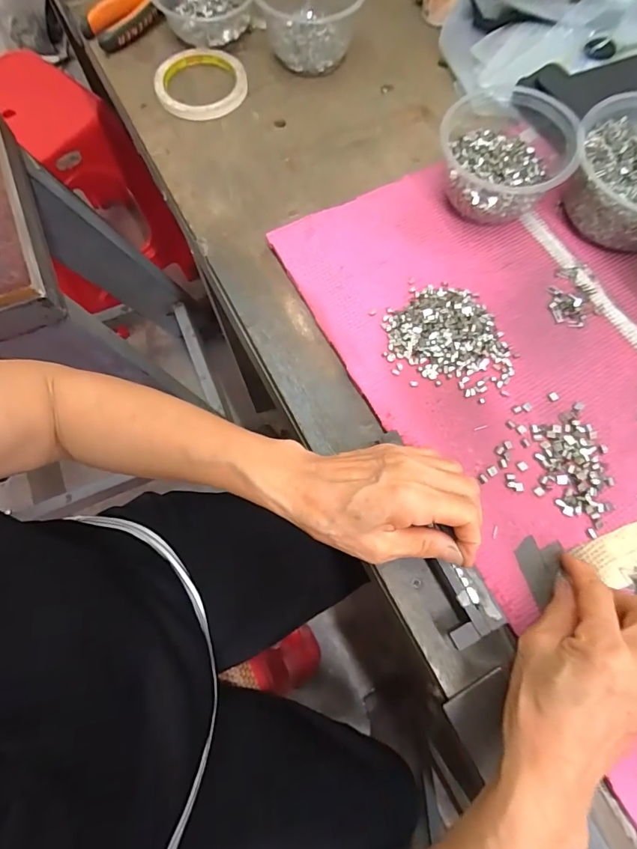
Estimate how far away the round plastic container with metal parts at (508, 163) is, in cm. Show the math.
Edge pixels: (442, 153), (577, 153)
Actual size ≈ 12.3 cm
Apparent size = 577 − 442 = 135 px
Focal length ≈ 440 px
Depth = focal length × actual size ÷ apparent size = 440 × 12.3 ÷ 135 = 40.1 cm
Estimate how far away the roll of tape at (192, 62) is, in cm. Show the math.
Edge pixels: (153, 84), (248, 84)
Actual size ≈ 10.4 cm
Apparent size = 248 − 153 = 95 px
Depth = focal length × actual size ÷ apparent size = 440 × 10.4 ÷ 95 = 48.2 cm
